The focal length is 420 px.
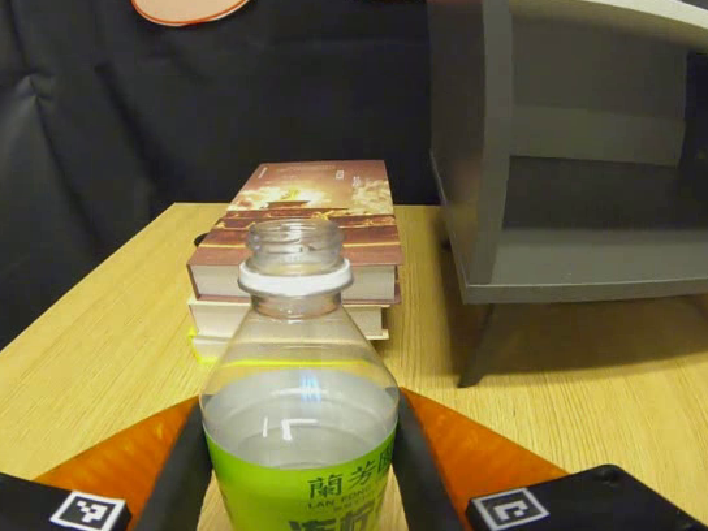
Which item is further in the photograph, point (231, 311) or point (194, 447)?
point (231, 311)

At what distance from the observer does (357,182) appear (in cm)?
45.6

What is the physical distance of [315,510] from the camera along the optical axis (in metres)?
0.113

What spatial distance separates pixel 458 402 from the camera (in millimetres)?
341

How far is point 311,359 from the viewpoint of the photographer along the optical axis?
11.9 centimetres

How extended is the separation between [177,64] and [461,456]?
787mm

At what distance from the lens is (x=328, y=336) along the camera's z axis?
123 mm

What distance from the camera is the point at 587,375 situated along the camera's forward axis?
34.8cm

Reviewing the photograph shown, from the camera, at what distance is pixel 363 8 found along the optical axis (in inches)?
20.64

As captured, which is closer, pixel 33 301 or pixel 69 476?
pixel 69 476

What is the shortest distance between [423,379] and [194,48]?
0.689 metres

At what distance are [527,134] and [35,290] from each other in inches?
36.58

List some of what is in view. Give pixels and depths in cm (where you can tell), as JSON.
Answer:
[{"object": "grey cabinet", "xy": [613, 263], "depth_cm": 28.8}, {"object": "clear uncapped bottle", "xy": [301, 419]}, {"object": "wooden table", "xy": [80, 393], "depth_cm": 32.5}]

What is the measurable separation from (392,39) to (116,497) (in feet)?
2.202

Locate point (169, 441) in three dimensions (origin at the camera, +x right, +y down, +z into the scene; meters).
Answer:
(-0.055, 0.065, 0.111)

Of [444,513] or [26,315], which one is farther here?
[26,315]

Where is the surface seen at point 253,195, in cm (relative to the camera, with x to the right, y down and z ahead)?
(-10.7, -8.4, 42.8)

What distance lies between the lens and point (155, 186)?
2.640 ft
